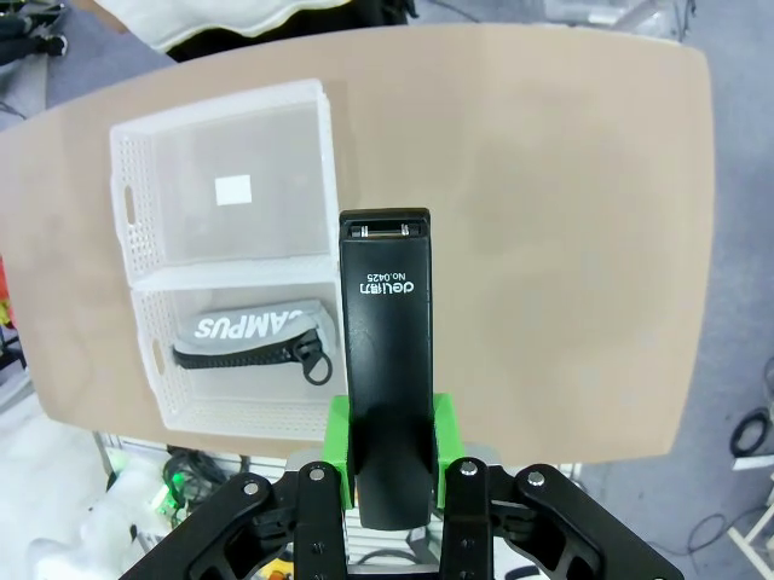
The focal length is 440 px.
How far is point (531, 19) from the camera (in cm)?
118.2
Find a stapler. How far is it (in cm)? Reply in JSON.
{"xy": [387, 361], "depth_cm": 12.3}
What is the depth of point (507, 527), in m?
0.099
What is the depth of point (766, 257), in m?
1.267
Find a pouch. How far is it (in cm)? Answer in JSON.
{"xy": [247, 332], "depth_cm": 53.6}
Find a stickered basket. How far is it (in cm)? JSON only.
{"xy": [284, 168], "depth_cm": 51.6}
